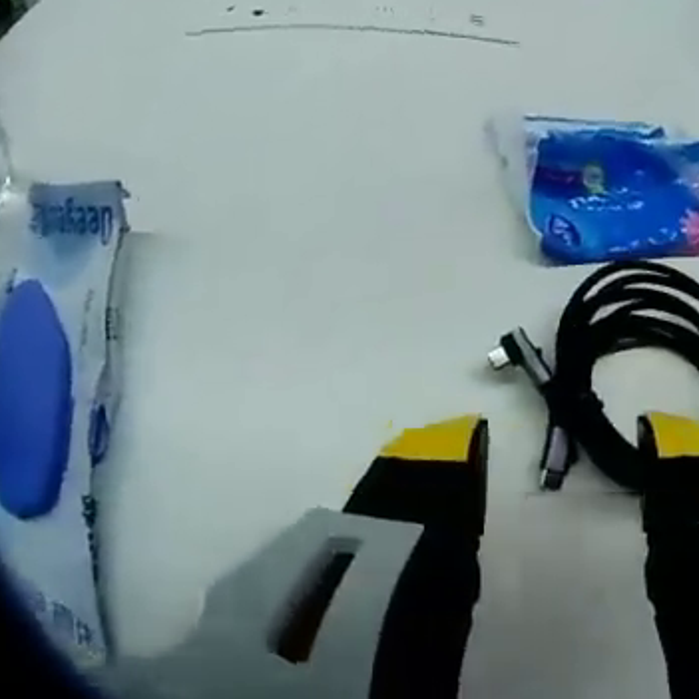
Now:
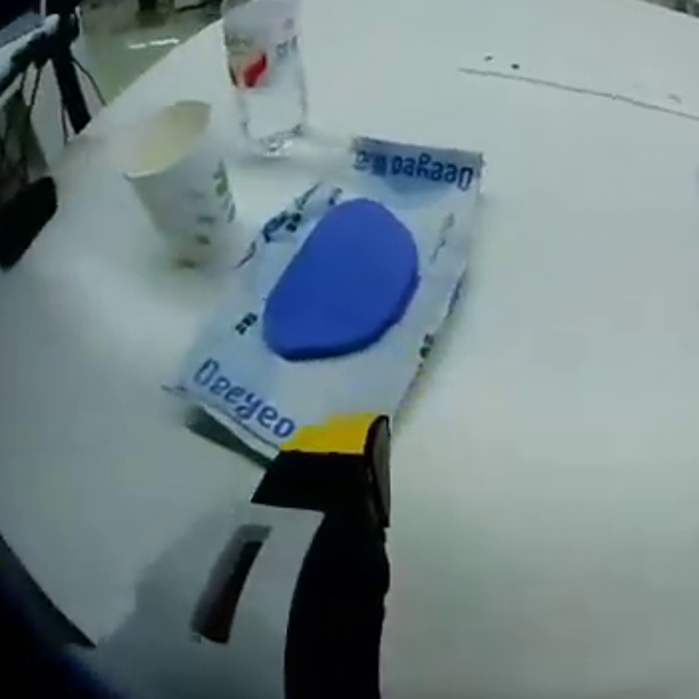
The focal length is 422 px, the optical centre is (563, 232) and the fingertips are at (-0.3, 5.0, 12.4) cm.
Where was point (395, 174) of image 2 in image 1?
[53, 232]
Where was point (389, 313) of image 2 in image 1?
[49, 458]
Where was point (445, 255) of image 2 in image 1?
[85, 359]
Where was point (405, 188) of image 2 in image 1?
[62, 251]
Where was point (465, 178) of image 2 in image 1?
[106, 223]
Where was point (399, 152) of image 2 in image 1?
[54, 198]
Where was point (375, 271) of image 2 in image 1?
[32, 398]
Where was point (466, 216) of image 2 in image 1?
[104, 286]
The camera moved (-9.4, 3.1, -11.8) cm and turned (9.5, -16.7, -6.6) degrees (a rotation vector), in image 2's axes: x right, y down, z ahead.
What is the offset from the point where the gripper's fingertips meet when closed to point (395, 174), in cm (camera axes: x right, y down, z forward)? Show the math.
Same point in image 1: (53, 232)
Lens distortion: too large to triangulate
Depth by eye ~ 26.5 cm
Right of the camera ~ -11.3 cm
Down from the camera ~ -3.9 cm
From the fingertips = (right, down, depth) - fingertips = (-11.3, -3.9, 26.5) - (-0.3, 5.0, 12.4) = (-11.0, -8.9, 14.1) cm
Between the fingers? no
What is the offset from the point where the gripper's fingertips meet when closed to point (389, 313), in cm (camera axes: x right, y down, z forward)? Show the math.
Same point in image 1: (49, 458)
Lens distortion: too large to triangulate
Depth by eye ~ 19.8 cm
Right of the camera ~ -8.8 cm
Down from the camera ~ 4.1 cm
From the fingertips = (right, down, depth) - fingertips = (-8.8, 4.1, 19.8) - (-0.3, 5.0, 12.4) = (-8.5, -0.9, 7.4) cm
Between the fingers? no
